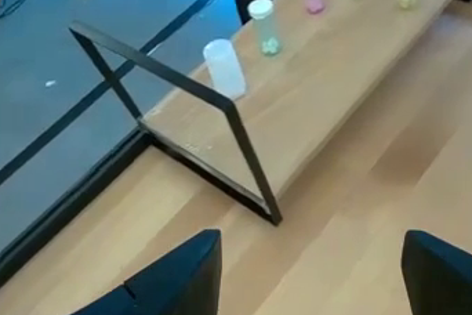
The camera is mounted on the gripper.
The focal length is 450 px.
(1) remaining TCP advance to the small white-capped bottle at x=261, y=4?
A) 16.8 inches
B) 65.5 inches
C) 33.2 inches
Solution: A) 16.8 inches
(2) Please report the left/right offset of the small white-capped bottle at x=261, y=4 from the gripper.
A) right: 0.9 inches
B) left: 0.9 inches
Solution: B) left: 0.9 inches
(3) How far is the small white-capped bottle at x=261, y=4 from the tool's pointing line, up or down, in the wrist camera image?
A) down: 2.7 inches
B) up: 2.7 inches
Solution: B) up: 2.7 inches
